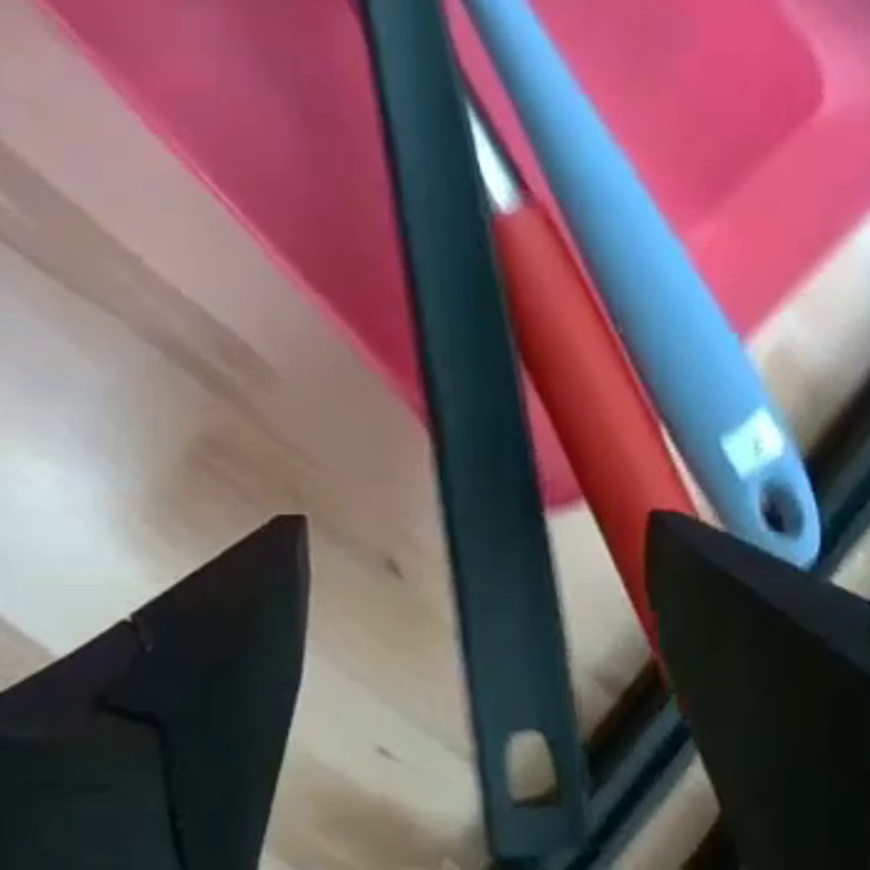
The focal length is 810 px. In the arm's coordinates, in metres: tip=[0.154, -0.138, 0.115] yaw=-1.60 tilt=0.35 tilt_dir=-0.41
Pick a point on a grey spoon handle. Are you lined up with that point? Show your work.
Grey spoon handle: pixel (485, 448)
Going straight down, the gripper lands at: (437, 503)
Offset right in the image ≈ 0.010 m
Offset up in the image ≈ 0.010 m
Image right, in the arm's axes = (cos(yaw), sin(yaw)) = (cos(-1.60), sin(-1.60)) = (-0.029, -1.000)
Image up, in the arm's axes = (-sin(yaw), cos(yaw)) = (1.000, -0.029)
Move = offset right × image right + offset up × image up = 0.010 × (-0.029, -1.000) + 0.010 × (1.000, -0.029) = (0.010, -0.010) m
Target = tip + move = (0.154, -0.138) + (0.010, -0.010) = (0.164, -0.148) m
Distance to move = √(0.010² + (-0.010)²) = 0.014 m
Lined up (within 0.02 m)? 0.014 < 0.02, so yes
